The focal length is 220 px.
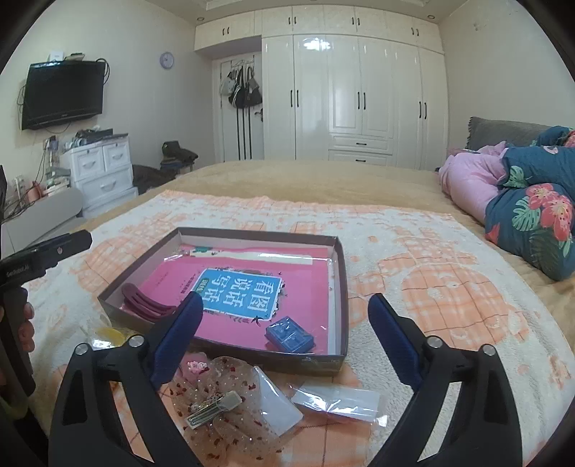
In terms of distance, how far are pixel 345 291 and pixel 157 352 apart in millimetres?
207

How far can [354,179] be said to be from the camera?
3.285 feet

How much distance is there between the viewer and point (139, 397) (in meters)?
0.039

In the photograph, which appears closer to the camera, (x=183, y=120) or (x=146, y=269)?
(x=146, y=269)

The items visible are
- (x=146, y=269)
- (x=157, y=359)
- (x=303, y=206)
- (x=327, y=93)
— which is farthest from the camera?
(x=327, y=93)

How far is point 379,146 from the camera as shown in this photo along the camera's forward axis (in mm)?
2327

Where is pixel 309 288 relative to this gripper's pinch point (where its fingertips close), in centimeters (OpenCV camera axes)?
(3.2, 3.5, 16.8)

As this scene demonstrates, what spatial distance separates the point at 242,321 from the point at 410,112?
2.857m

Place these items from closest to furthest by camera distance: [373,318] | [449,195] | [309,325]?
[373,318]
[309,325]
[449,195]

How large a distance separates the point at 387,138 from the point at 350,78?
85.3 cm

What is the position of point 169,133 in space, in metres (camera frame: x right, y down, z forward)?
(-1.382, -1.232, 2.169)

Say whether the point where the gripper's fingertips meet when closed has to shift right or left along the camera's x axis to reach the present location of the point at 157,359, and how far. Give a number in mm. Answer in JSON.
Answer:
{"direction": "left", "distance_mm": 46}

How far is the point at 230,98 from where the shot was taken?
281.1 cm

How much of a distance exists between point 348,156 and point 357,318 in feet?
8.406

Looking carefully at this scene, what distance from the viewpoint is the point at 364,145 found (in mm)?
2370

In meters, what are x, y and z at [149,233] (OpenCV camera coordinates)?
(-0.322, -0.007, 0.453)

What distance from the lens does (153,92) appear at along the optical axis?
1.708 metres

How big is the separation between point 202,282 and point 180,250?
0.125 meters

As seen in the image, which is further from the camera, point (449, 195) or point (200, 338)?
point (449, 195)

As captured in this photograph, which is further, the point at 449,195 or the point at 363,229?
the point at 449,195

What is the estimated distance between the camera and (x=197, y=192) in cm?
76.8

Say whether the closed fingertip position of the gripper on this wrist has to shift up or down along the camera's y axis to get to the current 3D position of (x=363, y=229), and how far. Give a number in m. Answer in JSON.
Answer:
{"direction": "up", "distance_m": 0.051}

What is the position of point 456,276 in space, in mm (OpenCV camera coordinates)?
(290, 68, 287)

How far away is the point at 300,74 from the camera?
2.133 metres

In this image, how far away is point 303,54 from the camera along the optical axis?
200.1 centimetres

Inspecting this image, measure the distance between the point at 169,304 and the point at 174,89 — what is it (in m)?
2.845

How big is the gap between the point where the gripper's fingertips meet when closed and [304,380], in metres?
0.108
